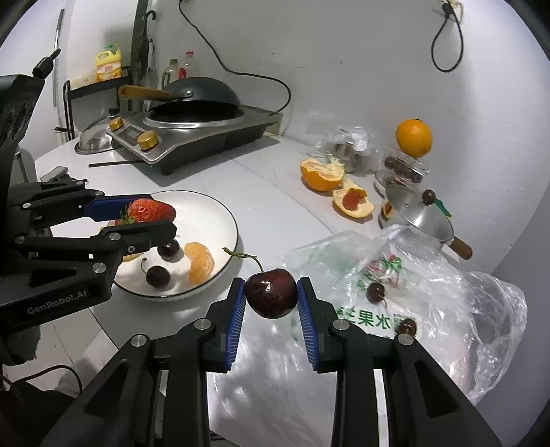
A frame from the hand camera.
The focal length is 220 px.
In the real scene, the point at x=381, y=148 and the point at x=209, y=354 are separated by 59 cm, point to point.
The z-distance from the camera to the point at x=161, y=155 is 32 cm.
The direct distance between the point at x=135, y=294 and the point at x=246, y=135 works out to 46 cm.
The point at x=155, y=84 and the point at x=359, y=164 are 104 cm apart.
From where the picture was taken, the point at x=381, y=148 is about 50 cm away.
Relative to the camera, the point at x=359, y=164 sits at a depth of 55 cm.
The camera sees the point at x=155, y=84 at a depth of 82 cm.
The distance from the camera to the point at x=209, y=354 is 6 cm.
